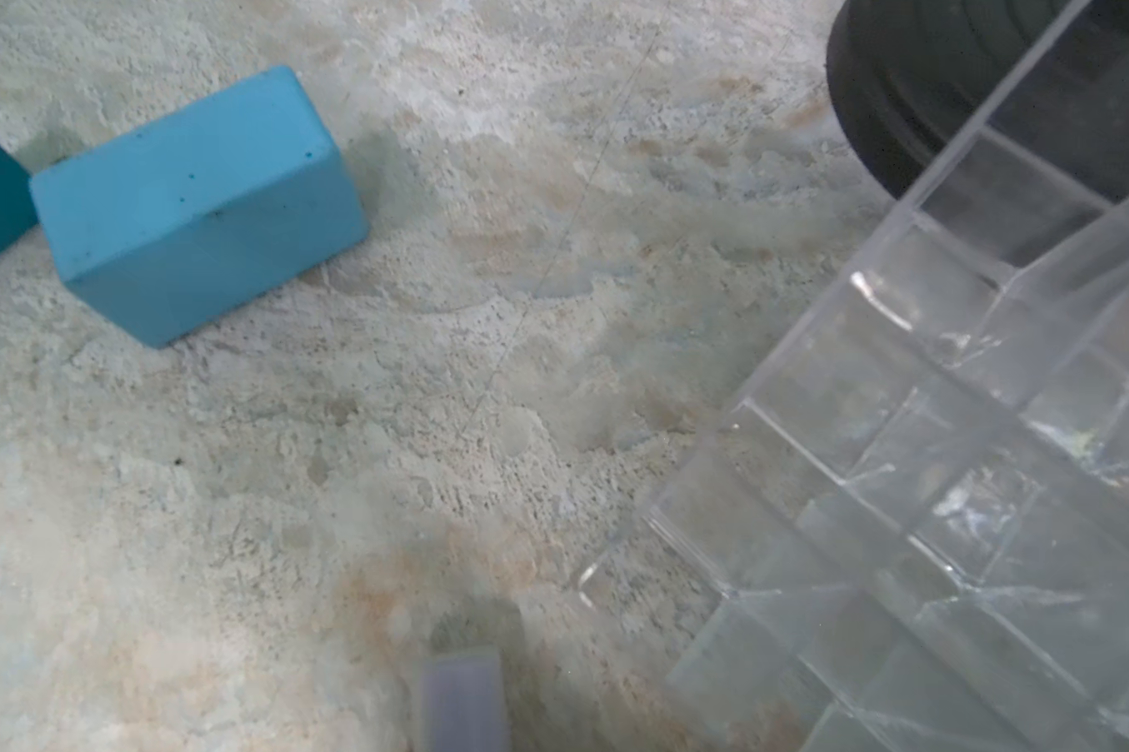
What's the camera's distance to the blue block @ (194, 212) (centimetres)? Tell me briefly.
The distance from the camera to the blue block @ (194, 212) is 10.0 centimetres.

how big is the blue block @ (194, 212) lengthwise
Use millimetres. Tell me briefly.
Measured end to end, the blue block @ (194, 212) is approximately 52 millimetres.

